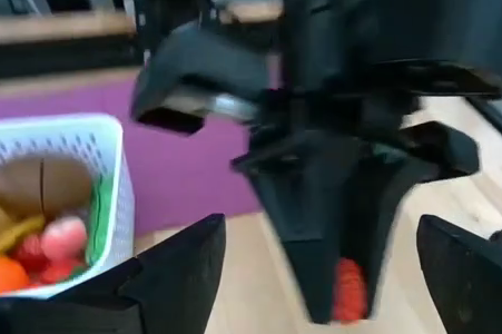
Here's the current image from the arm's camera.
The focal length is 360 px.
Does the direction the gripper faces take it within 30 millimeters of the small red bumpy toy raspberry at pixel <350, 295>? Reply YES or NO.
NO
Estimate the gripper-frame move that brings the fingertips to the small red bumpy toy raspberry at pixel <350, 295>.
15 millimeters to the right, then 48 millimeters down, then 28 millimeters forward
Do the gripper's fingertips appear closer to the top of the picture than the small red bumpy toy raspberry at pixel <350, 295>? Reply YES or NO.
YES
